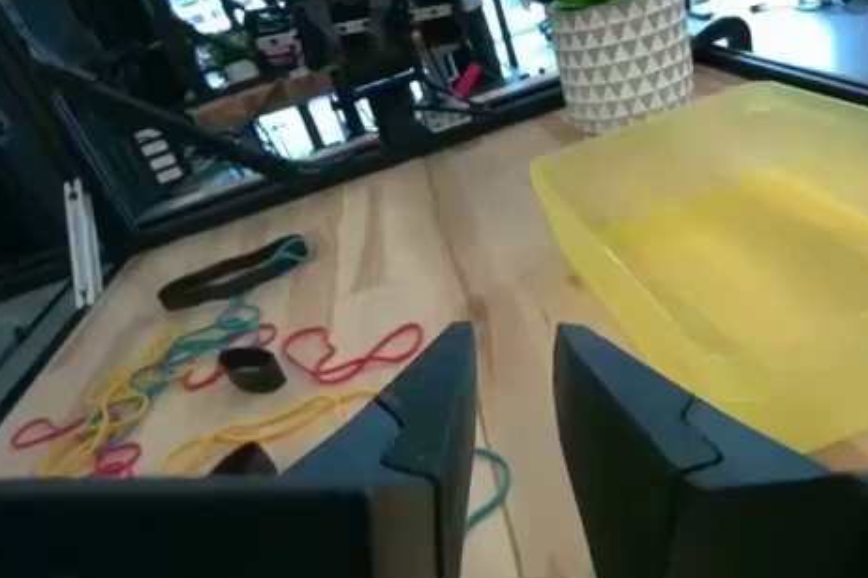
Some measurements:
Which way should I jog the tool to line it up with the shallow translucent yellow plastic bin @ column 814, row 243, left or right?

Right, judging by the image.

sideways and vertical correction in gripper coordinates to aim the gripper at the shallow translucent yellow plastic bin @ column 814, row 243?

Shift 19.7 centimeters right and 6.8 centimeters down.

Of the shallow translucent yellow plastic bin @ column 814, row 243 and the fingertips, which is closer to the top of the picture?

The shallow translucent yellow plastic bin @ column 814, row 243 is closer to the top edge than the fingertips.

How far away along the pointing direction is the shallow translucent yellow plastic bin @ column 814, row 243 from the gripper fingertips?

24.7 centimeters along the approach axis.

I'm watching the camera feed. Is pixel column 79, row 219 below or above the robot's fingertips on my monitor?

Pixel column 79, row 219 appears above the robot's fingertips in the photo.

